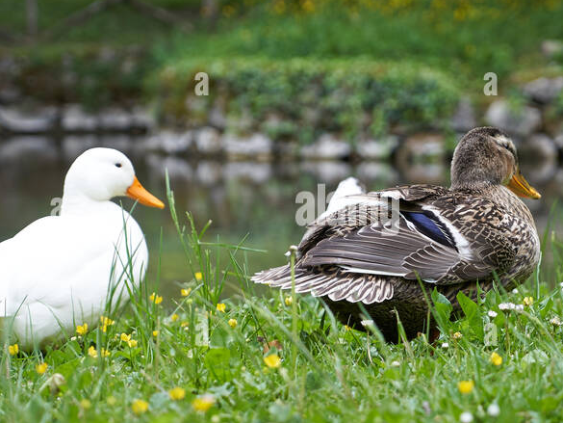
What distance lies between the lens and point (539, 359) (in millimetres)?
3601

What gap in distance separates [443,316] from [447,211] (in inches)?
15.7

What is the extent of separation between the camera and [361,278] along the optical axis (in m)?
3.86

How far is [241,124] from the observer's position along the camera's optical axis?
1331 cm

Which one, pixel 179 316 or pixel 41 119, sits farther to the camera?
pixel 41 119

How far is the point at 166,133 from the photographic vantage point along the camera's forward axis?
46.3ft

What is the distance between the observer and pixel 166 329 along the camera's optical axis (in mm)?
4127

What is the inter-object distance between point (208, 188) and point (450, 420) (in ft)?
25.4

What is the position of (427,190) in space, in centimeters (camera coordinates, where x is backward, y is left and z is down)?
(-433, -55, -8)

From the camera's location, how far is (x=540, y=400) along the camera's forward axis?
3156 mm

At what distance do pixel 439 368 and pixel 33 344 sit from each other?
4.96 feet

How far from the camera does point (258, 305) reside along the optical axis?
13.3 ft

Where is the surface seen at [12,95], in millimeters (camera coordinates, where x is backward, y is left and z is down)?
(-16405, 3731, -1596)

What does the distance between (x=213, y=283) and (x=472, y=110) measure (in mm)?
8277

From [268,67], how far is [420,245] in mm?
9453

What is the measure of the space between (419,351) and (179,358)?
0.82m

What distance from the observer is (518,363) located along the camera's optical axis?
3591mm

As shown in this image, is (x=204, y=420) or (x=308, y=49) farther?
(x=308, y=49)

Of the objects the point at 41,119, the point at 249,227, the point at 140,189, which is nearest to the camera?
the point at 140,189

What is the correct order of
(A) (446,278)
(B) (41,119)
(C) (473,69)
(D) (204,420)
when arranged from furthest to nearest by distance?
(B) (41,119)
(C) (473,69)
(A) (446,278)
(D) (204,420)

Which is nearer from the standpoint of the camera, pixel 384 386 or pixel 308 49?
pixel 384 386

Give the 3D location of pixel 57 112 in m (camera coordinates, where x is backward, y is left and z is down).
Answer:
(-16.33, 3.10, -1.37)

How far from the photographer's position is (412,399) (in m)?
3.32
